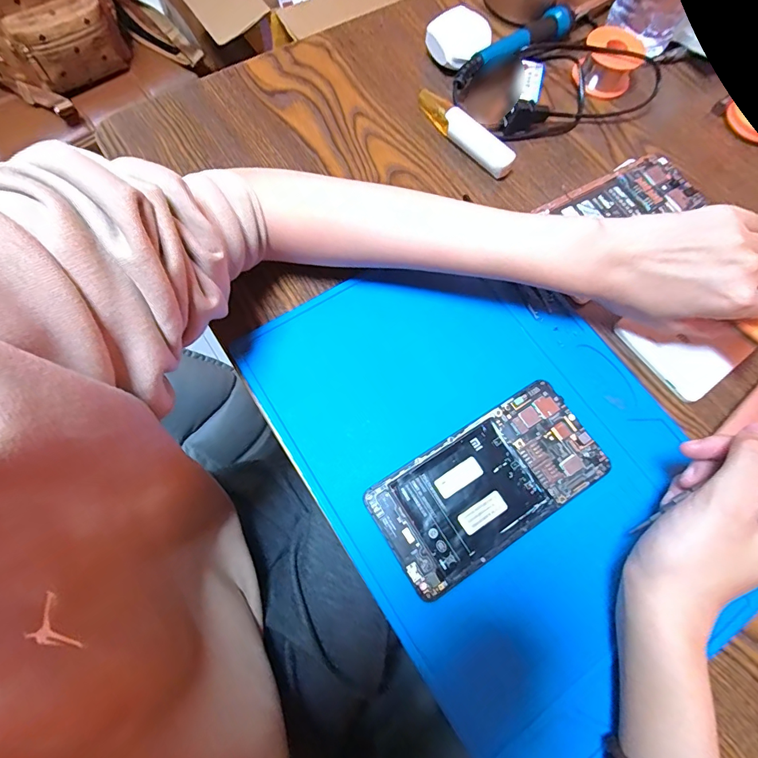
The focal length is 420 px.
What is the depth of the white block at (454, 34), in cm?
38.5
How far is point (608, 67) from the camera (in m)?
0.366
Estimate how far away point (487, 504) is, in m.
0.262
